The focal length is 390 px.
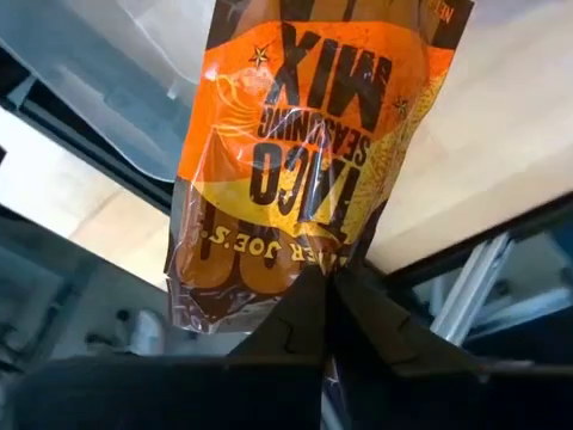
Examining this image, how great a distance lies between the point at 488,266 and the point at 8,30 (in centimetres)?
35.8

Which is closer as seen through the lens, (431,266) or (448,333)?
(448,333)

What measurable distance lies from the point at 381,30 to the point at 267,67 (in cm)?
2.8

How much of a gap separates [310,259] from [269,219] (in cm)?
1.5

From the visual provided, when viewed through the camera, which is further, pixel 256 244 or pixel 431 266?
pixel 431 266

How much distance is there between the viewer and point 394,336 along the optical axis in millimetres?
66

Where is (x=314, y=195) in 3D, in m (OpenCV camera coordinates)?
(0.007, -0.005, 0.097)

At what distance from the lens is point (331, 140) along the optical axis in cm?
9.5

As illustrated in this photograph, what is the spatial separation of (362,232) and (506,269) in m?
0.343

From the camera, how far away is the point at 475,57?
9.14 inches

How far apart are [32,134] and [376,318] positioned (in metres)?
0.292

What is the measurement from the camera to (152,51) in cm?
23.5

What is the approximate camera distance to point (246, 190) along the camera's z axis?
0.334 ft

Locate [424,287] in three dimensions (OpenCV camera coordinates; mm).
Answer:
(127, 67, 357)

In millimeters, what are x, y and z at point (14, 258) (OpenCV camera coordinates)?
(-1368, 220, 1906)

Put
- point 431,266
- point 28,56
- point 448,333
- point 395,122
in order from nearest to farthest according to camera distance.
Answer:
point 395,122 < point 28,56 < point 448,333 < point 431,266

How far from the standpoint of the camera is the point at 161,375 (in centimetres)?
3.5

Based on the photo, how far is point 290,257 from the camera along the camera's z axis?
0.332 feet

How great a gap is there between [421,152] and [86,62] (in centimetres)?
22.8

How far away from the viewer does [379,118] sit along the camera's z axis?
9.6 cm

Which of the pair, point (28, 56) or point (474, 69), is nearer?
point (28, 56)

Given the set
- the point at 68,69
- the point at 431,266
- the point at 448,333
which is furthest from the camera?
the point at 431,266

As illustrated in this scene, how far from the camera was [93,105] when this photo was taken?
0.784 feet
